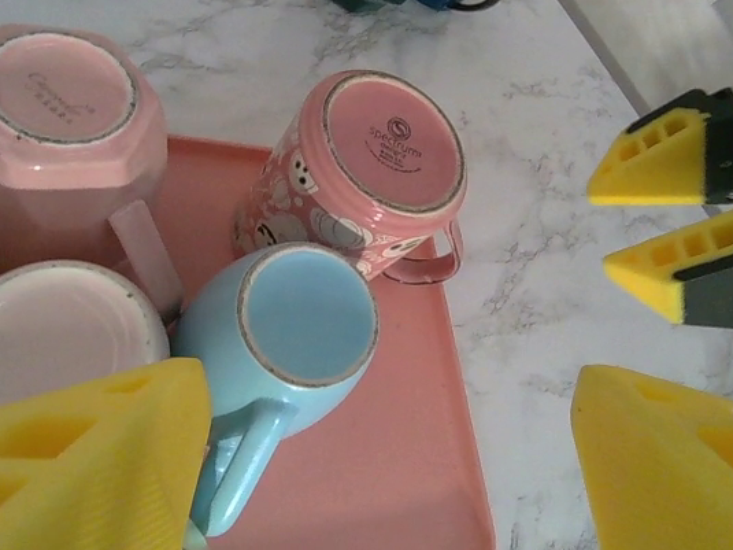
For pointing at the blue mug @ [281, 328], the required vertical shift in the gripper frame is down.
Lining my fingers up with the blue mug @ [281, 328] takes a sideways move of 4.1 centimeters left.
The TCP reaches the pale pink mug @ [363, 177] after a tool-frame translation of 1.3 centimeters left, 2.2 centimeters down and 13.7 centimeters forward.
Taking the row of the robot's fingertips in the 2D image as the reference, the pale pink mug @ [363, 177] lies above it.
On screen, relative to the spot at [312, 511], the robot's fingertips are higher.
